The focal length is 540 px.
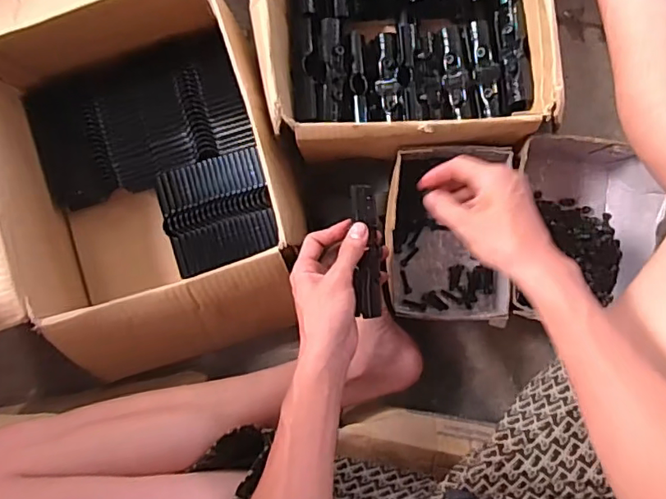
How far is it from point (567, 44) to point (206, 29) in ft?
1.535

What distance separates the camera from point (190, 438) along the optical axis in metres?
0.500

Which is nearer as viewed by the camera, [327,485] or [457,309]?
[327,485]

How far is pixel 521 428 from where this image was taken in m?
0.489

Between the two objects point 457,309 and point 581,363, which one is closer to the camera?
point 581,363

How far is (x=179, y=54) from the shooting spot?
679 mm

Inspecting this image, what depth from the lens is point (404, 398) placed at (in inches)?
26.88

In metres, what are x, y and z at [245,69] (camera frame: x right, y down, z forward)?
(-0.096, -0.199, 0.604)

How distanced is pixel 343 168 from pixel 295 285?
236mm

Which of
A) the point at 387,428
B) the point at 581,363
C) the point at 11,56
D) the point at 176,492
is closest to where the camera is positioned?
the point at 581,363

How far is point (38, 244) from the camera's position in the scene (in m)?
0.642

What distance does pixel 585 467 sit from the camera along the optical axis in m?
0.450

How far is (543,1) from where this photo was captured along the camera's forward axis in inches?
22.87

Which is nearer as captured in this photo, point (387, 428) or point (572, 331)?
point (572, 331)

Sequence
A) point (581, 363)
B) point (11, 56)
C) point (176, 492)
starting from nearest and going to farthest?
1. point (581, 363)
2. point (176, 492)
3. point (11, 56)

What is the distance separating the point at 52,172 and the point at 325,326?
0.453 metres

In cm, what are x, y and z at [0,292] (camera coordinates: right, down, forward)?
(-34.6, 4.5, 58.9)

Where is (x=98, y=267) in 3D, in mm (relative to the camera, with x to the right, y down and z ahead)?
(-300, 24, 717)

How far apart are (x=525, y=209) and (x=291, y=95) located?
33.7 centimetres

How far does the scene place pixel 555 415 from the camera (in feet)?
1.560

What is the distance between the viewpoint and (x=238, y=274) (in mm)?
588

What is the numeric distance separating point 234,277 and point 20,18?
367 millimetres

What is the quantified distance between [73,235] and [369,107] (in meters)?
0.414
